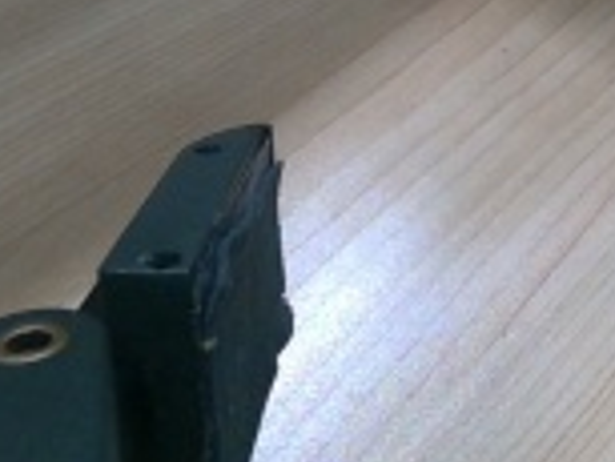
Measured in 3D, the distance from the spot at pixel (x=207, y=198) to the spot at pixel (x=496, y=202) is 122 mm.
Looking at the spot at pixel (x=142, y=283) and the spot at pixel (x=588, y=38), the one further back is the spot at pixel (x=588, y=38).
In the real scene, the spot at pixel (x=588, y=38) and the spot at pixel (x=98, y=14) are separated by 131 mm, point to point.
